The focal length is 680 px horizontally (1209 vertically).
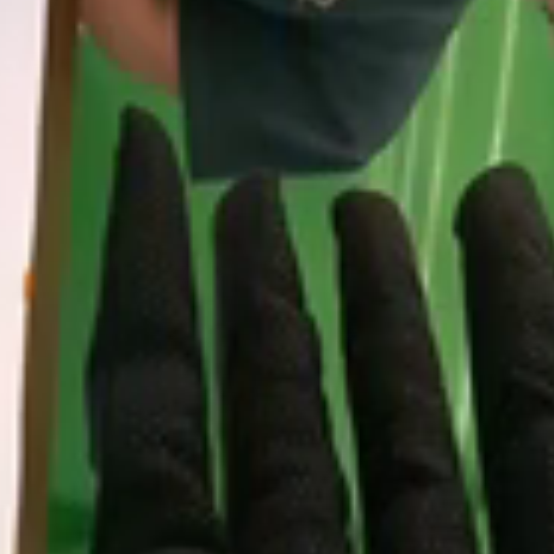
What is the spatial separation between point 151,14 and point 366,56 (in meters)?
0.242

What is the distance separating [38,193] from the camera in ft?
1.396

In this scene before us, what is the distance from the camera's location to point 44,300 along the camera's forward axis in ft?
1.485

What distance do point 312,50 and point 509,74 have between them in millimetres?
767

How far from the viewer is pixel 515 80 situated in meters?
1.381

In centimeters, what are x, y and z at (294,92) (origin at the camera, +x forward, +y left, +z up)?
(77.7, -2.3, 11.9)

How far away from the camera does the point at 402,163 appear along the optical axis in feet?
4.578

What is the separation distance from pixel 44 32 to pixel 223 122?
1.280ft

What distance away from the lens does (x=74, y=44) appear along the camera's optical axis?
0.460m

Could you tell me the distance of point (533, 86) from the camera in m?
1.378

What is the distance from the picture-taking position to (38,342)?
17.62 inches

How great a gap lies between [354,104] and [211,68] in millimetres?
164

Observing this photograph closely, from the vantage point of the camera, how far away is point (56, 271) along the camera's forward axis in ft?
1.537

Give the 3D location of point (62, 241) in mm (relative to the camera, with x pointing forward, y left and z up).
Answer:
(472, 141, 13)

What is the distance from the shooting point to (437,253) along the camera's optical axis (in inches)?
54.80

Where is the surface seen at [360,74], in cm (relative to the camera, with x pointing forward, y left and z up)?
(76.8, -9.7, 13.0)
